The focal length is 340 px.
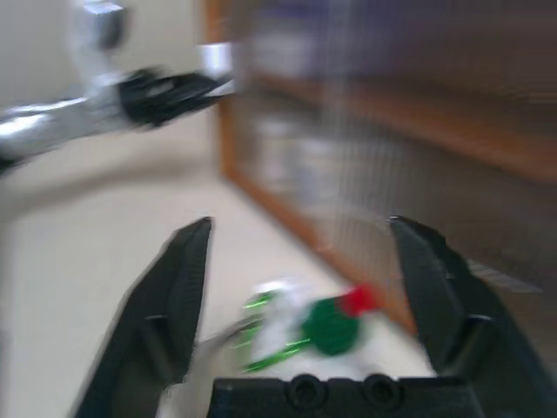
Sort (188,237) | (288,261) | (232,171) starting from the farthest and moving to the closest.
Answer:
1. (232,171)
2. (288,261)
3. (188,237)

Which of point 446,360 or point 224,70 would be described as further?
point 224,70

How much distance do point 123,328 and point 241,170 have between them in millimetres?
399

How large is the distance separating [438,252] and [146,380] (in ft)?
0.237

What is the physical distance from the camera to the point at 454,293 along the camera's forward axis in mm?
75

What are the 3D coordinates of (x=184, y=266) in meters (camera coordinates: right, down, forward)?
(-0.022, 0.014, 0.085)

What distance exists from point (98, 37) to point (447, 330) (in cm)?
40.4

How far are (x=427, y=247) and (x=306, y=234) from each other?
287 millimetres

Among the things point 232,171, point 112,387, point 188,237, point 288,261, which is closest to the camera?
point 112,387

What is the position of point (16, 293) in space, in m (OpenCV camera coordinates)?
(-0.235, 0.078, 0.314)

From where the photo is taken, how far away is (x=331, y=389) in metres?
0.063

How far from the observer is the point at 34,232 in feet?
1.289

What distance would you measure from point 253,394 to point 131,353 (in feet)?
0.080

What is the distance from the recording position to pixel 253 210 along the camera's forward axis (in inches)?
17.50

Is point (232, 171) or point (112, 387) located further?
point (232, 171)

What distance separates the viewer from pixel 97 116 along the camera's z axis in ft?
1.279

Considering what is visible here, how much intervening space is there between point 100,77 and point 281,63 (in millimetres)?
199

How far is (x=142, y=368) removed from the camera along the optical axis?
6.8 cm

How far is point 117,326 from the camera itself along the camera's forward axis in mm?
68

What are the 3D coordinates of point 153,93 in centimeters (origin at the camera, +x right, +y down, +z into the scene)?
(-13.4, -12.7, 38.2)

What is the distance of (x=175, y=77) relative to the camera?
397 millimetres

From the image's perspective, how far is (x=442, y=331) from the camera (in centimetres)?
7.9

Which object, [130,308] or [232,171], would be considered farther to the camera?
[232,171]
